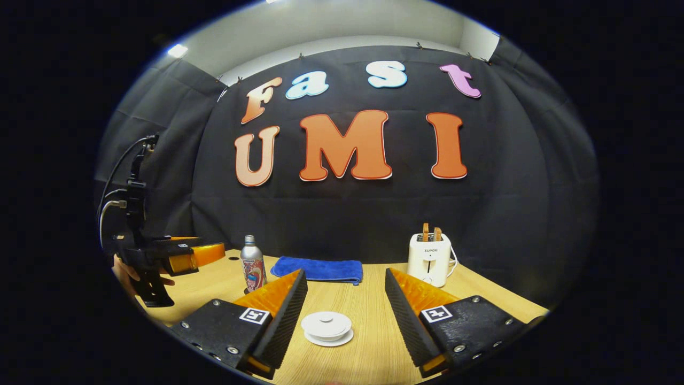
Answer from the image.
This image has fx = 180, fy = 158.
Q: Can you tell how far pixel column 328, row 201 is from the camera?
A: Pixel column 328, row 201 sits about 69 centimeters away.
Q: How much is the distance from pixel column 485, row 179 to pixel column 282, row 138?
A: I'd say 93 centimeters.
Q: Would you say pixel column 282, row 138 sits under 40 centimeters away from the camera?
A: no
